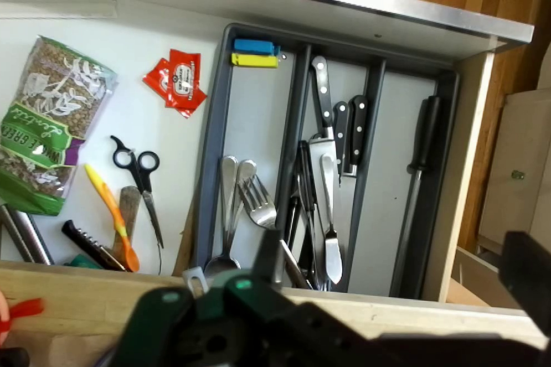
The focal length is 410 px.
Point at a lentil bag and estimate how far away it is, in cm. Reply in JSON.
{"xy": [21, 161], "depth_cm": 50.1}
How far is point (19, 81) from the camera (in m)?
0.537
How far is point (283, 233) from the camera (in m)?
0.603
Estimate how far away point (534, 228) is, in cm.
122.0
